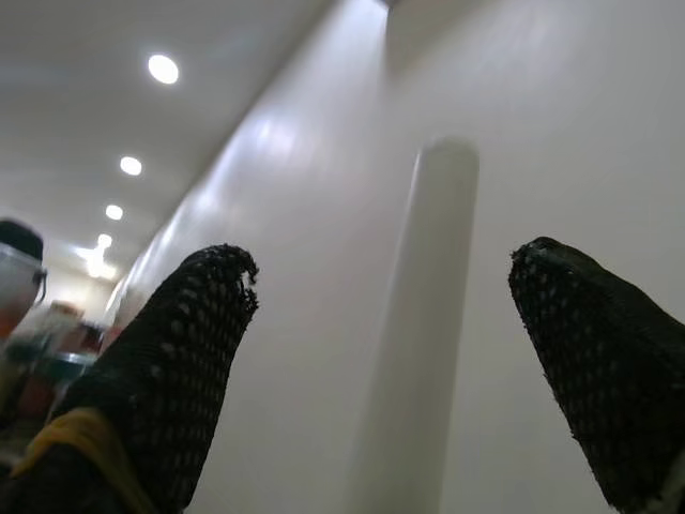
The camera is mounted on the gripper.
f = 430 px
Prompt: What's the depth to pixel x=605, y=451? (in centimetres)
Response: 7 cm

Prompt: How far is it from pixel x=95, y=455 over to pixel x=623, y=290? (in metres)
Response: 0.09 m

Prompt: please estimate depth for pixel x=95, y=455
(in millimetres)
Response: 63 mm

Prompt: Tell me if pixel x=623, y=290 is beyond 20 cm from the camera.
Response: no

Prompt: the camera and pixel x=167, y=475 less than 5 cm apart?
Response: no

